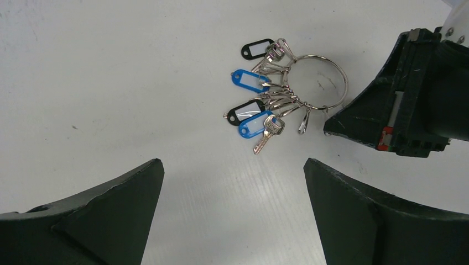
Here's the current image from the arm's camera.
Question: What is the projected distance from the fingertips to the silver key at <274, 129> along the approach direction?
Answer: 10.9 centimetres

Question: What lateral correction lines the TCP up with the silver key at <274, 129>?
Answer: right 4.5 centimetres

